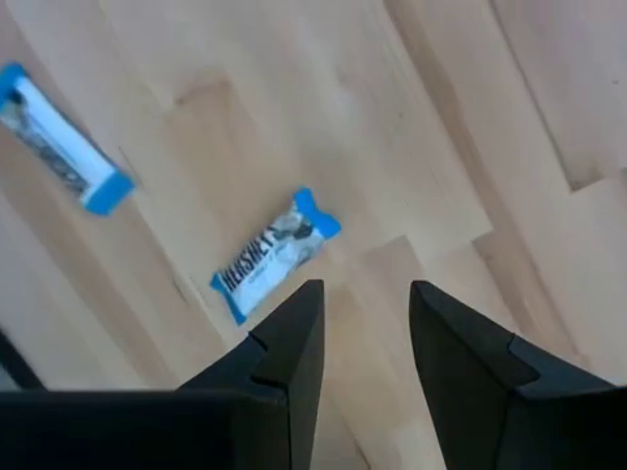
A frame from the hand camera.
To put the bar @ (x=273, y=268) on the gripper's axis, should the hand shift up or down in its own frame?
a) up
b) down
b) down
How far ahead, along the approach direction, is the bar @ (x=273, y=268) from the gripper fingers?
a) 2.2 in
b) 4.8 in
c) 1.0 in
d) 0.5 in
b) 4.8 in
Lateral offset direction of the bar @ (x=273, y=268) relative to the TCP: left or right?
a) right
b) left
b) left
